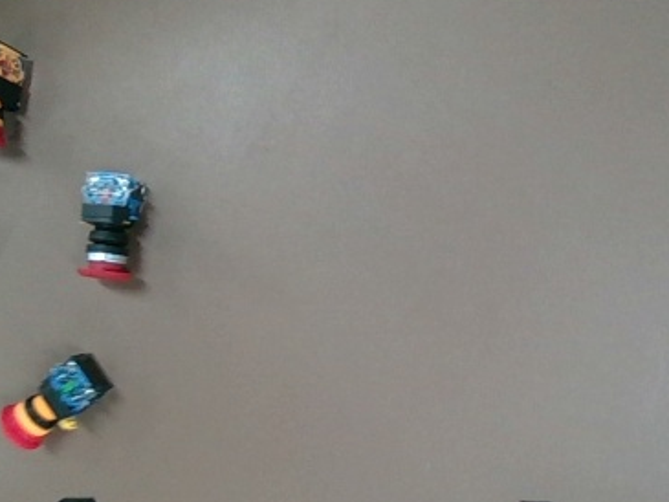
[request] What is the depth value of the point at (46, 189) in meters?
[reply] 0.550 m
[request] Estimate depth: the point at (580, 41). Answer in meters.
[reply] 0.495 m
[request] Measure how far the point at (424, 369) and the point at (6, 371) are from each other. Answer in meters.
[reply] 0.321 m
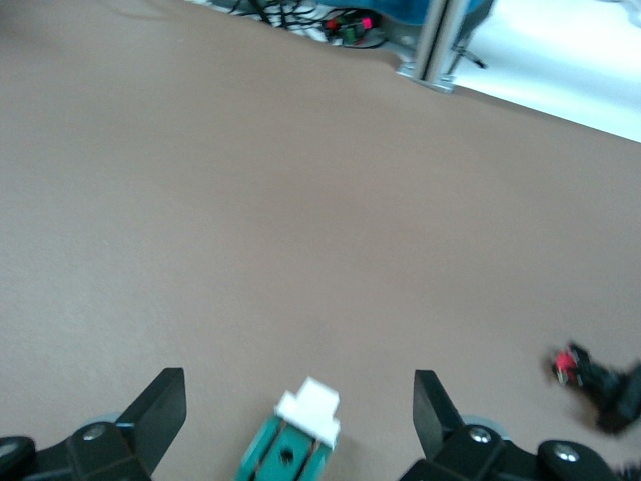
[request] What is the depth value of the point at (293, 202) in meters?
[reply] 0.398 m
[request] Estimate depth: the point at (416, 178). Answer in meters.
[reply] 0.438 m
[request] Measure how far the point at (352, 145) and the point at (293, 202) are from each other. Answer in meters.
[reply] 0.119 m
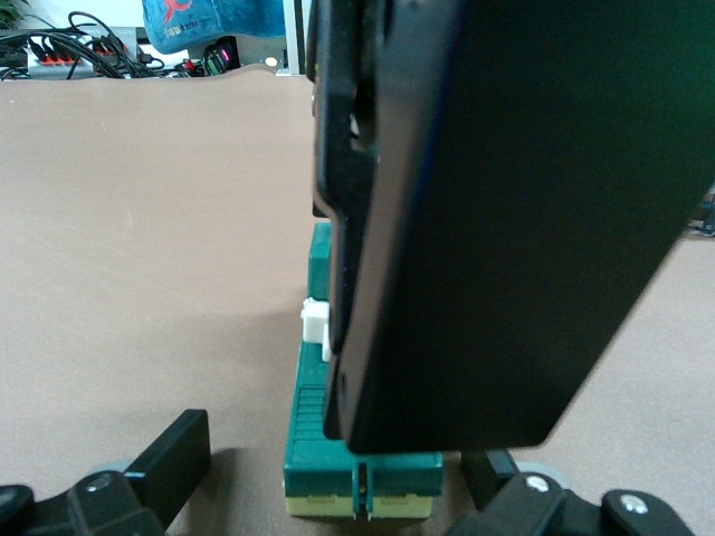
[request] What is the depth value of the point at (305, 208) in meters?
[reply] 0.295 m
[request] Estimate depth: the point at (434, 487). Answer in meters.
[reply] 0.114 m
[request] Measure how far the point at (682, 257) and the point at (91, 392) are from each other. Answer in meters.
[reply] 0.306 m
